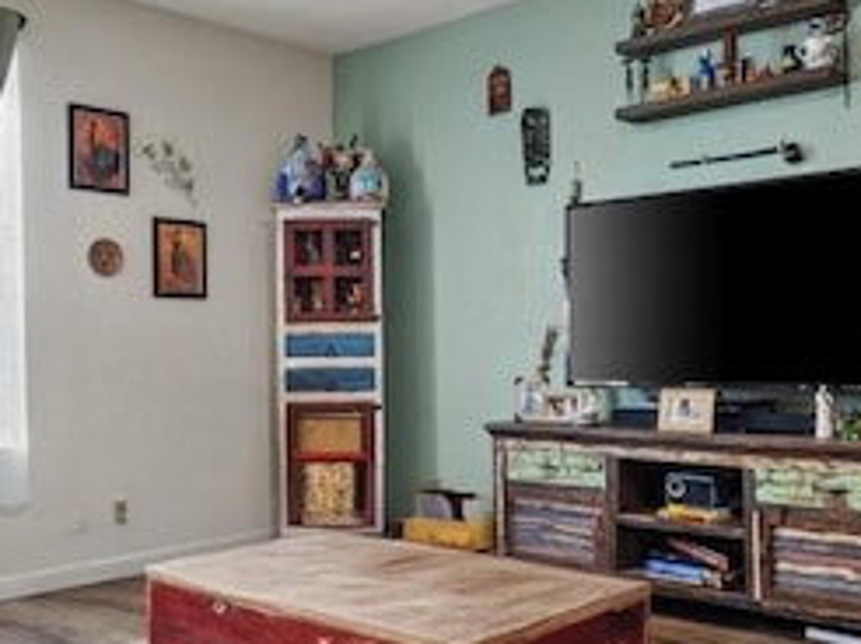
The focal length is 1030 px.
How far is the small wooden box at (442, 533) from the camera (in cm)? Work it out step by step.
Opposite edges: (401, 532), (493, 534)
True size ≈ 39.5 cm
Apparent size = √((493 − 401)² + (534 − 532)²) = 92 px
Distance from the camera = focal length × true size ÷ apparent size = 1030 × 39.5 ÷ 92 = 442.2 cm
